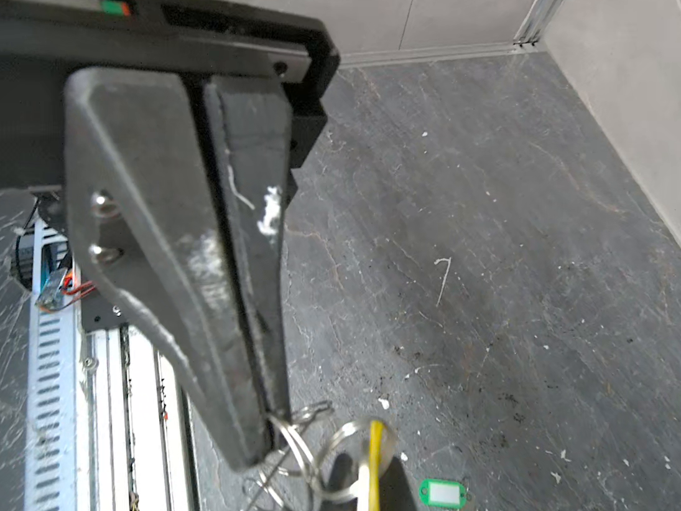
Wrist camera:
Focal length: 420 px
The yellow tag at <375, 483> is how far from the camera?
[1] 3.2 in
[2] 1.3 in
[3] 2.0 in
1
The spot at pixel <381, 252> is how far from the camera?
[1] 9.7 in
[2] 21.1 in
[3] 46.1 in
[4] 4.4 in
2
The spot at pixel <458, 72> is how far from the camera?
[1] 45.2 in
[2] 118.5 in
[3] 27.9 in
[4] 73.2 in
3
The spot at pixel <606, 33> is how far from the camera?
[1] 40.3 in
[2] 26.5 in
2
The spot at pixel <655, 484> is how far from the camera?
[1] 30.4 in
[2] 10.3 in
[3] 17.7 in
3
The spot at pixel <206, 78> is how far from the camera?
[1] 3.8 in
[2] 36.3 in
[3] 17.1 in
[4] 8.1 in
1
